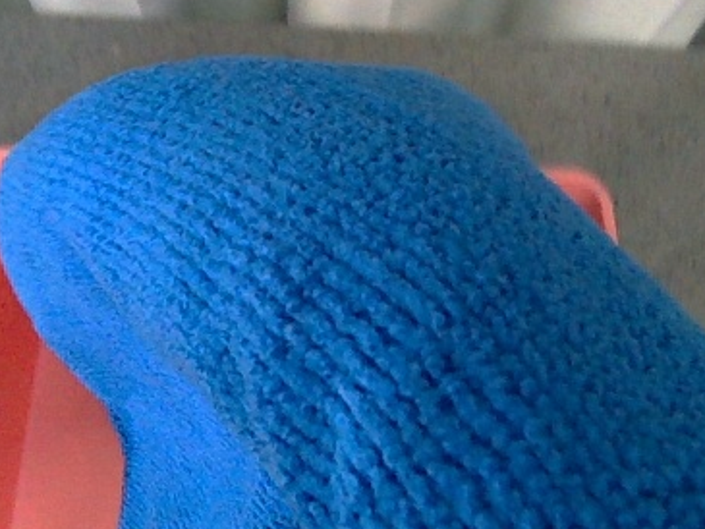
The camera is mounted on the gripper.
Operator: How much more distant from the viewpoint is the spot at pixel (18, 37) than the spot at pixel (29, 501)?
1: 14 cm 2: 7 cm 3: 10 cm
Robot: 3
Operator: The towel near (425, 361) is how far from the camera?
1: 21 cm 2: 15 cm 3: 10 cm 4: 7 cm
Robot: 4
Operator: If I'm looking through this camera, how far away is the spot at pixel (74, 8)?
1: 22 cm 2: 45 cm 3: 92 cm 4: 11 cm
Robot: 2
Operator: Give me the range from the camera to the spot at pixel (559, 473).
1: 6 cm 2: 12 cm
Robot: 1
